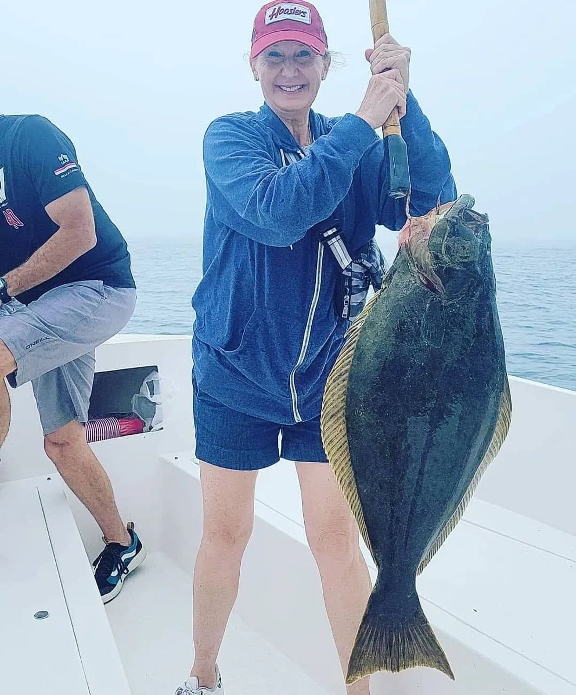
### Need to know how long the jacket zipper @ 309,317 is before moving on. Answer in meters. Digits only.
0.60

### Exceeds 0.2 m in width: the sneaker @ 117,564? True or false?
false

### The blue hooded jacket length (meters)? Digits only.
0.70

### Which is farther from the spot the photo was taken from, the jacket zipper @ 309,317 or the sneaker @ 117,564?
sneaker

